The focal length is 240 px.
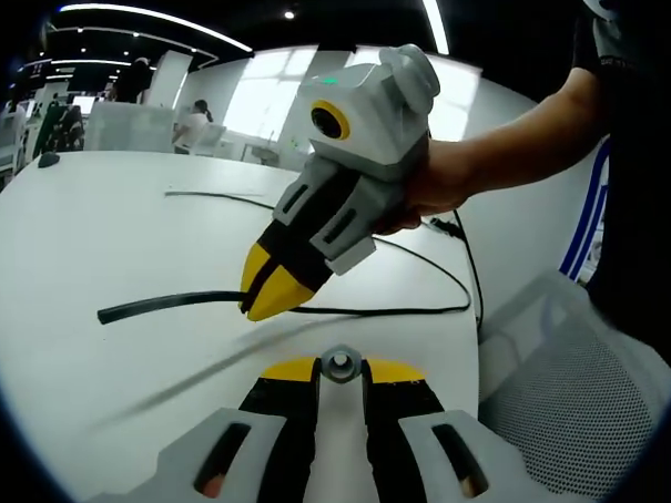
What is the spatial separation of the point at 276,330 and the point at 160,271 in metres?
0.13

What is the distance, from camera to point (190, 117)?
2.15m

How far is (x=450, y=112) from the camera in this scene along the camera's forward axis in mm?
1996

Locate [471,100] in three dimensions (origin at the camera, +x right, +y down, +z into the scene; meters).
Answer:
(1.469, -1.650, 1.835)

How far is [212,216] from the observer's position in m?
0.35

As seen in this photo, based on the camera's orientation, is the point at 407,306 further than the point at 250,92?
No

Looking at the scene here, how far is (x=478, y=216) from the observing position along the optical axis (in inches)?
77.99

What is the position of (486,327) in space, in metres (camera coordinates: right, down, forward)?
(0.255, 0.128, 0.323)

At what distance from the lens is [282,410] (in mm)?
63

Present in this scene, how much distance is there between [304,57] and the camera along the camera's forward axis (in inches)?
113.47

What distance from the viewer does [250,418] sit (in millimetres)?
53

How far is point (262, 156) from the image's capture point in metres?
3.05

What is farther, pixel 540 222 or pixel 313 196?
pixel 540 222

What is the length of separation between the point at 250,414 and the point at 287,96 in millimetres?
4037

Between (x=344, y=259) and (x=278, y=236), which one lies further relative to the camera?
(x=278, y=236)

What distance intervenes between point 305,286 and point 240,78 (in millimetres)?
5415

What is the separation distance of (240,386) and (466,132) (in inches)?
105.32
